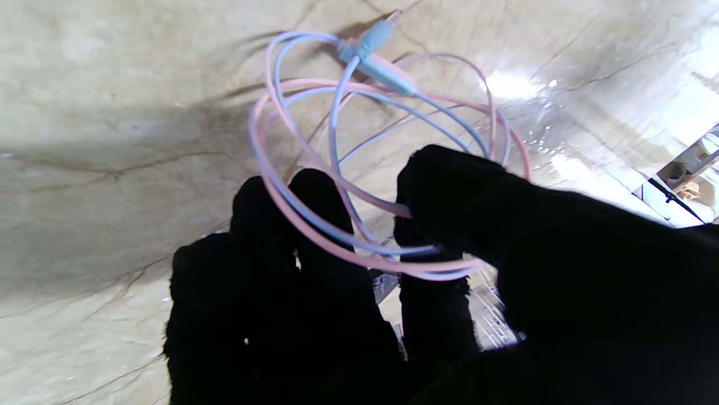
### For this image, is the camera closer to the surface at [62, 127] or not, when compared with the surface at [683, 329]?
No

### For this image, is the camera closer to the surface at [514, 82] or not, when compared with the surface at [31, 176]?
No

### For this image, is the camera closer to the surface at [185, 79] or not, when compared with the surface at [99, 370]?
Yes

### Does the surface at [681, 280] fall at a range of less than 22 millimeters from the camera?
No

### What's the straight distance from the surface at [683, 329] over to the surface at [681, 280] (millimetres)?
~7 millimeters

